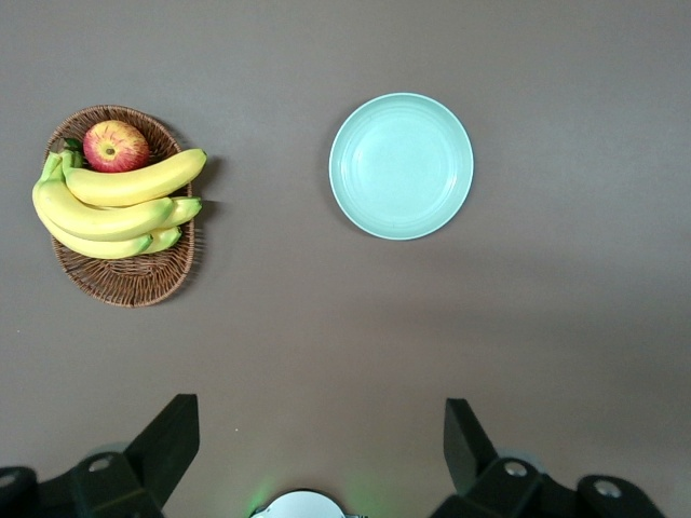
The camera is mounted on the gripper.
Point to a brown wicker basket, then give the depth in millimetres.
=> [129, 285], 616 millimetres
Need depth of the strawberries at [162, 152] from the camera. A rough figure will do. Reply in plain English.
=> The camera can't see the strawberries from here.
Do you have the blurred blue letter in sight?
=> no
